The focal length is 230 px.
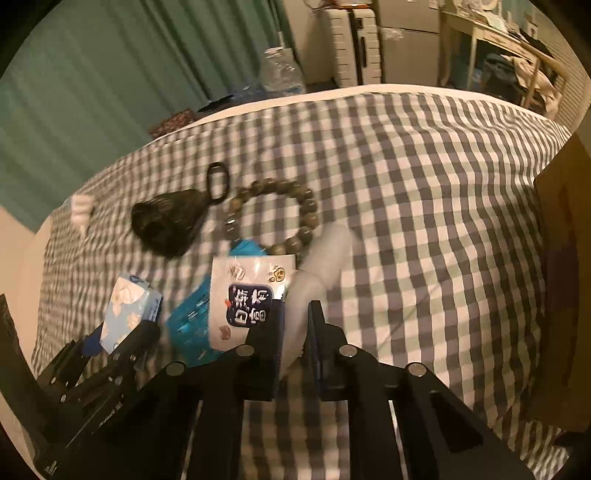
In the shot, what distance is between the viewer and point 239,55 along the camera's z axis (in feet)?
4.098

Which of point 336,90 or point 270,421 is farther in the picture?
point 336,90

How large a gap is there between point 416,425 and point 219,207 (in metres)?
0.200

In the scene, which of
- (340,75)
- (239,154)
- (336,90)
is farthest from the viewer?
(340,75)

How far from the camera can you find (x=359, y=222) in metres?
0.154

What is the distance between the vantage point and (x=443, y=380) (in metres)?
0.102

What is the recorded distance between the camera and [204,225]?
0.189m

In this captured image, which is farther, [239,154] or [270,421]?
[239,154]

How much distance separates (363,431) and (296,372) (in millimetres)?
90

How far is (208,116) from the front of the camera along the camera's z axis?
0.250 metres

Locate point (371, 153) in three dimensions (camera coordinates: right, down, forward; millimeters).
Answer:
(62, -77, 166)

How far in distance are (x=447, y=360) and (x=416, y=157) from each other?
0.493 feet

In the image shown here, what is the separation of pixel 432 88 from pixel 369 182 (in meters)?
0.195

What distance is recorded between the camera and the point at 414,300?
12.5 centimetres

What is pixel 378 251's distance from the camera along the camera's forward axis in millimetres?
144

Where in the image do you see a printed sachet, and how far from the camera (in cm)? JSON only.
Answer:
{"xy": [251, 302], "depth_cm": 13.0}

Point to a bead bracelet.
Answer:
[273, 218]

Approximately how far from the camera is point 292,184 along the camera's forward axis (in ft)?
0.587

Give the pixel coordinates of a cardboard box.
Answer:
[565, 280]

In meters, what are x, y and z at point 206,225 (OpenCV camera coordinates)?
(-0.078, -0.019, 0.189)
